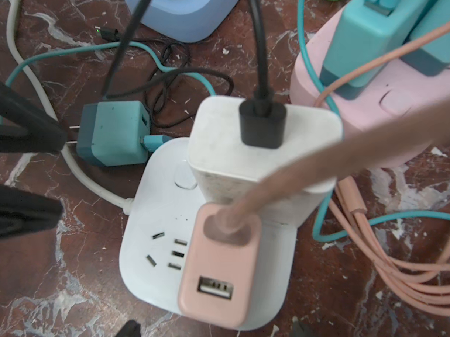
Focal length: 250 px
If the teal plug at (112,135) stays put and the white plug at (223,159) is nudged sideways toward it, is the white plug at (223,159) nudged right or left?
(a) right
(b) left
(b) left
From which side of the photo should a sideways-moving cover start so that the pink plug at (219,273) stays visible longer than the teal plug at (112,135), right or left?
(a) right
(b) left
(b) left
In a depth map from this camera where larger values mean farther, would the white socket block at (158,273) have a smaller value than the pink plug at (219,273)?
(a) no
(b) yes
(a) no
If the teal plug at (112,135) were picked up and set down right beside the pink plug at (219,273), would it have moved mostly away from the camera or toward the camera?
(a) toward the camera
(b) away from the camera
(a) toward the camera
